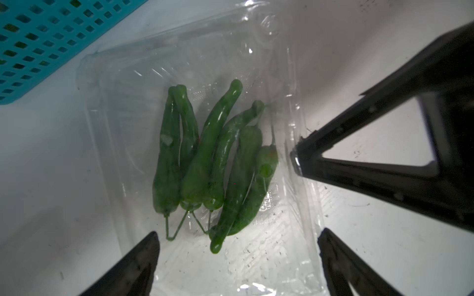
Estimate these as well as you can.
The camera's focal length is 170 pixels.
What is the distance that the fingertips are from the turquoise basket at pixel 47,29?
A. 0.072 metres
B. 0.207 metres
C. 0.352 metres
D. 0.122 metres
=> B. 0.207 metres
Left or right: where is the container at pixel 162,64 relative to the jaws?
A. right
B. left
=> B. left
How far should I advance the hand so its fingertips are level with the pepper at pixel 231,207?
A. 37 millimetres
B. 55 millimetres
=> A. 37 millimetres
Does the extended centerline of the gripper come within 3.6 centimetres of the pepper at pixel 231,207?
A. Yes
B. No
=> A. Yes
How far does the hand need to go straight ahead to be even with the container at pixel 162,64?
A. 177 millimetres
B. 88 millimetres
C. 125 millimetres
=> C. 125 millimetres
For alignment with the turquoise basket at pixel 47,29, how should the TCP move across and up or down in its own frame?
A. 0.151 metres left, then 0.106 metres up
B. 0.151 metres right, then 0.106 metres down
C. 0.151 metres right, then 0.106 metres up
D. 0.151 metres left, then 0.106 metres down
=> A. 0.151 metres left, then 0.106 metres up
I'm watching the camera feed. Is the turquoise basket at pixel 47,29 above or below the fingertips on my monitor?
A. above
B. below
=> A. above
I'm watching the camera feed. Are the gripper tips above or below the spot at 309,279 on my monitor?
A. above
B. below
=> A. above
